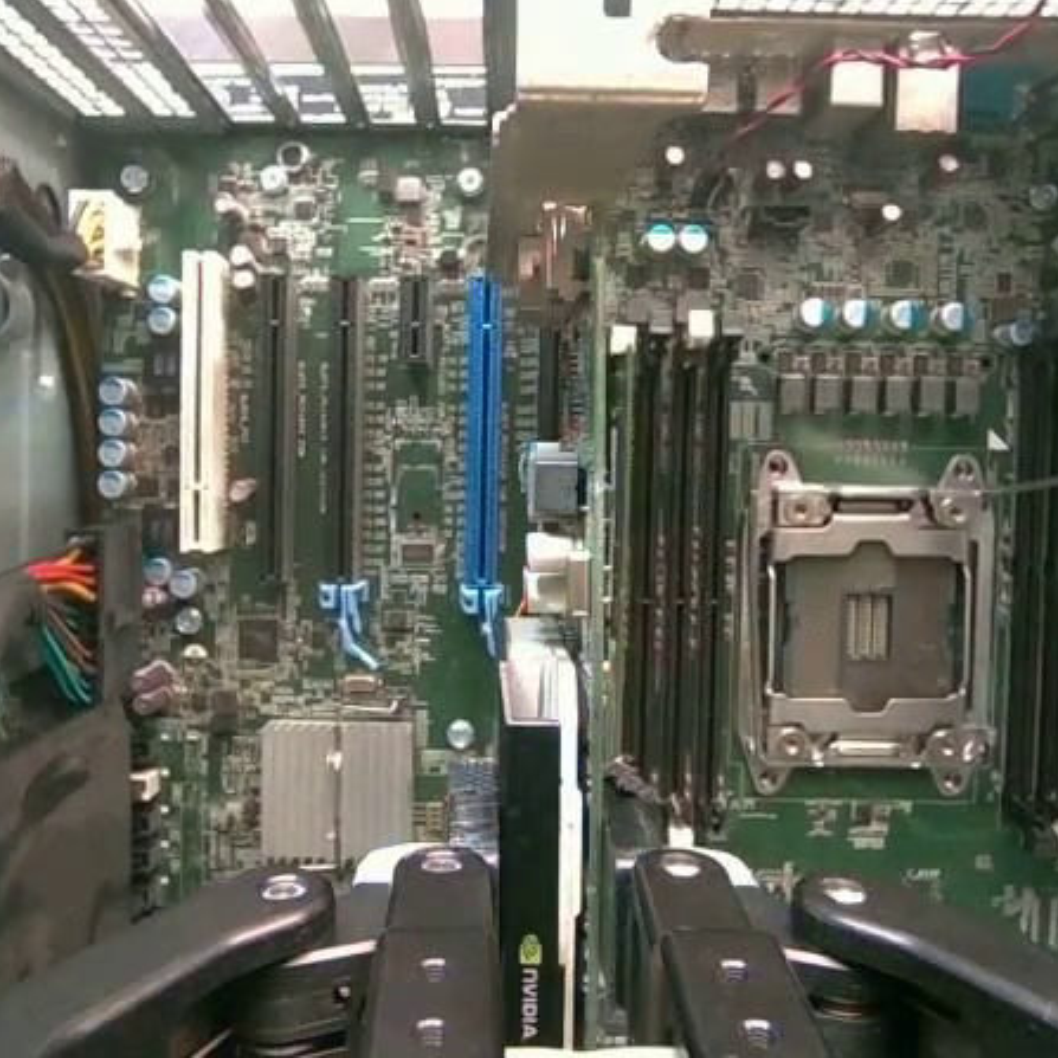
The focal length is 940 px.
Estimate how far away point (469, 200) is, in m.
0.28
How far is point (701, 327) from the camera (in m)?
0.26
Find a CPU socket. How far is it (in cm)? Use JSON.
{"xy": [867, 583], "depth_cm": 27.7}
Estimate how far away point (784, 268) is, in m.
0.28
